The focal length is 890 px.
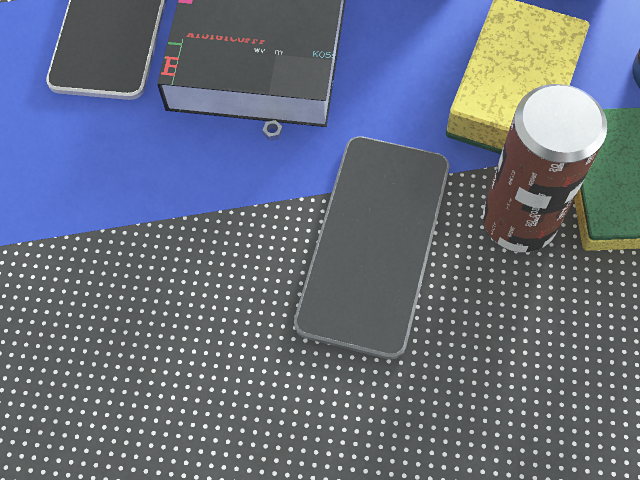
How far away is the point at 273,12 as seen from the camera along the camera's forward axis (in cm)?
66.9

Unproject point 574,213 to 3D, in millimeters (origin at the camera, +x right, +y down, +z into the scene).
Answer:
(181, -19, 635)

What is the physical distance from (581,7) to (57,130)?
1.378 ft

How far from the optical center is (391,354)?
586mm

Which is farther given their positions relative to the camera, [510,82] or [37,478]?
[510,82]

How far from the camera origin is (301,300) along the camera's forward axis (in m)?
0.603

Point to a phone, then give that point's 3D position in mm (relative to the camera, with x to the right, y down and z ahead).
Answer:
(373,248), at (37, 6, 617)

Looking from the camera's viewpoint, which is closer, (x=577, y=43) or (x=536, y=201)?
(x=536, y=201)

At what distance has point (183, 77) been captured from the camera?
647 mm

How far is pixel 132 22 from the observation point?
70.3cm

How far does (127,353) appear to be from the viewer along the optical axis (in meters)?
0.598

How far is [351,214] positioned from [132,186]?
162mm

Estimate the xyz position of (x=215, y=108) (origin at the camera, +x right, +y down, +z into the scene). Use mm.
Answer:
(-78, -98, 669)

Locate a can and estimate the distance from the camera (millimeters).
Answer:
[542,165], 513 millimeters

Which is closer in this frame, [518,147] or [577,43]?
[518,147]

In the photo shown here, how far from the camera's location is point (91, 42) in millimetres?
695

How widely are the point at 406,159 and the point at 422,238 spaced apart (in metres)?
0.064

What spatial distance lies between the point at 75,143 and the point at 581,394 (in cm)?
40.2

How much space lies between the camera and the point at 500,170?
56.2cm
